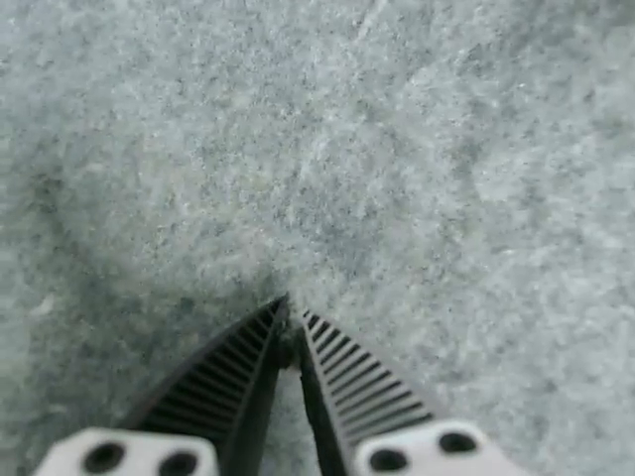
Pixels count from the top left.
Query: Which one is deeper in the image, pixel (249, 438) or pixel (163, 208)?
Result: pixel (163, 208)
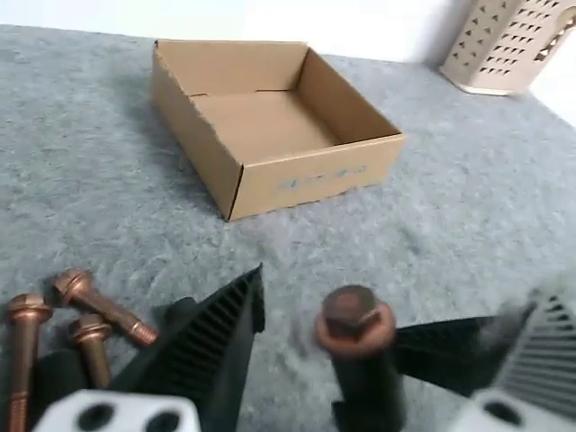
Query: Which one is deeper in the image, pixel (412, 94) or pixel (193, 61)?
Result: pixel (412, 94)
